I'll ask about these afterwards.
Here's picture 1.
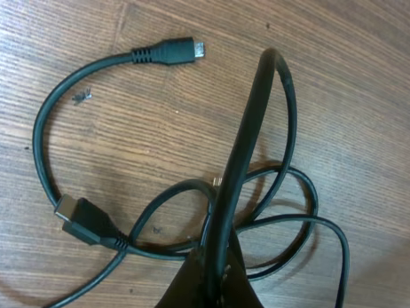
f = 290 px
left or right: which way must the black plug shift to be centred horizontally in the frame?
right

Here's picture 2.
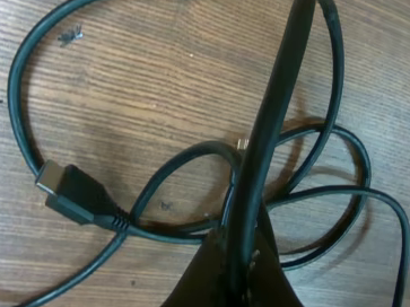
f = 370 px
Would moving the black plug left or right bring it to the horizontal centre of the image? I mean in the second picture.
right

